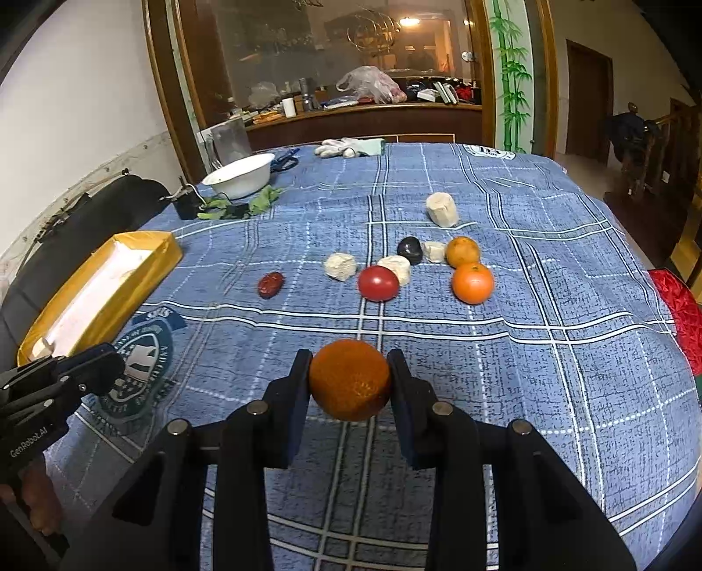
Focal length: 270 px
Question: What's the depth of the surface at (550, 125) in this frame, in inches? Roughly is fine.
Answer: 24 in.

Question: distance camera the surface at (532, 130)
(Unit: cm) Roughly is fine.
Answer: 74 cm.

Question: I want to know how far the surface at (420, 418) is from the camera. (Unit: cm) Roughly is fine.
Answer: 7 cm.

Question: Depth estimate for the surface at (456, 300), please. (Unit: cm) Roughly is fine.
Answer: 21 cm.

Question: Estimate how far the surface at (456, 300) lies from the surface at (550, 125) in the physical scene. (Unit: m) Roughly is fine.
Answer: 0.93 m.

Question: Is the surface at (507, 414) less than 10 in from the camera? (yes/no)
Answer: Yes.

